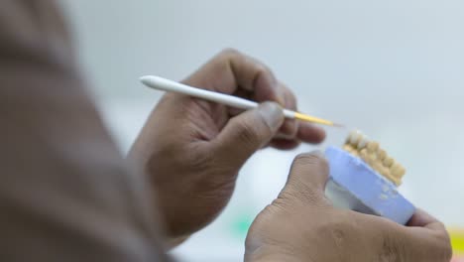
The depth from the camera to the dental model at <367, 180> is 57 centimeters.
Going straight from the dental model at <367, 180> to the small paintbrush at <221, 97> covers 14 centimeters.
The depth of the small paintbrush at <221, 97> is 67 centimeters.
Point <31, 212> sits 38 centimeters from the camera.
